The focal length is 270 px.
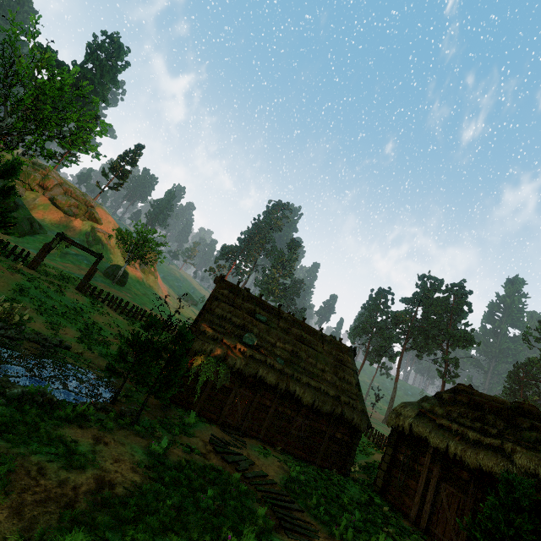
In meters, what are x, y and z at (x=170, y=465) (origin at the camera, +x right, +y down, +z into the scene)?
(-2.85, 5.55, 7.70)

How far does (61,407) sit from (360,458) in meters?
23.4

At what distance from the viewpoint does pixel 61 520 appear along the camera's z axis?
4105 mm

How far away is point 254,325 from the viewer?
1805cm

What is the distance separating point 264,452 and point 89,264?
129ft

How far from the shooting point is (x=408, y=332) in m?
62.9

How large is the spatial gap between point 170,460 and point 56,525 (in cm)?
467

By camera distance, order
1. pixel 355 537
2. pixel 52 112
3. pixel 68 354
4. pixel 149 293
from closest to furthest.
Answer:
pixel 355 537 < pixel 68 354 < pixel 149 293 < pixel 52 112

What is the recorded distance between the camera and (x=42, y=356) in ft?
43.3

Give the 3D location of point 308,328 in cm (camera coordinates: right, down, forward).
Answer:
(299, 450, 2102)

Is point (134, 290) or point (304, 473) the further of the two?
point (134, 290)

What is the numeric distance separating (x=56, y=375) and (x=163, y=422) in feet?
18.3

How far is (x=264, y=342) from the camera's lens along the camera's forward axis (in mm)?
17219

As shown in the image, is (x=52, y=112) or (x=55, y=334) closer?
(x=55, y=334)

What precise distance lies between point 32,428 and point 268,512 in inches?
264

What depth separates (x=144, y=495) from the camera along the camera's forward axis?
18.8 feet

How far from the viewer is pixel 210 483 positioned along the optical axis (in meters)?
7.79

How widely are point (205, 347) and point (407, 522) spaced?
11709 millimetres

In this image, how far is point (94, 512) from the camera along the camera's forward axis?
4.62 meters

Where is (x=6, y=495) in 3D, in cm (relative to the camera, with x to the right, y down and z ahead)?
(-402, 343, 411)

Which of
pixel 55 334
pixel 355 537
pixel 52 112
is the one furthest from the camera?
pixel 52 112

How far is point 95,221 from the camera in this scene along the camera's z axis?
5009cm

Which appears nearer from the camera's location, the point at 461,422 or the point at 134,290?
the point at 461,422
